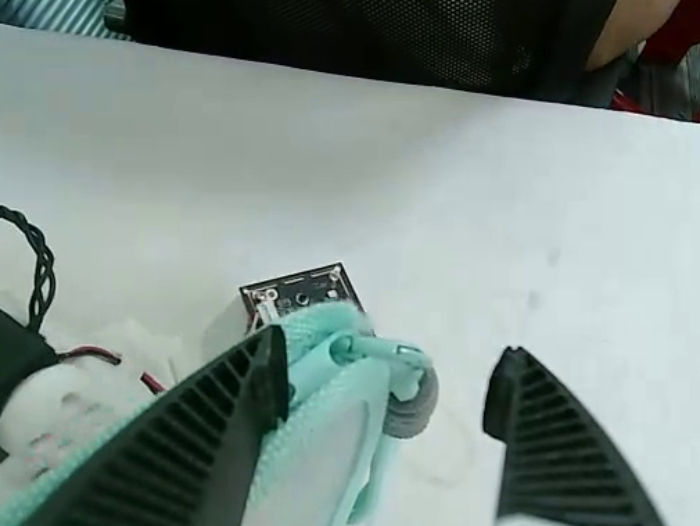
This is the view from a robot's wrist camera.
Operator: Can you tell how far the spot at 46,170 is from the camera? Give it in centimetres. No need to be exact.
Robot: The camera is 33 cm from the spot at 46,170.
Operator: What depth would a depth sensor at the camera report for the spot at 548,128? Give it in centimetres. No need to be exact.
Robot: I'd estimate 34 cm.
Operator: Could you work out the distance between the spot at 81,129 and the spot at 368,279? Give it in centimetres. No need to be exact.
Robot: Just about 18 cm.
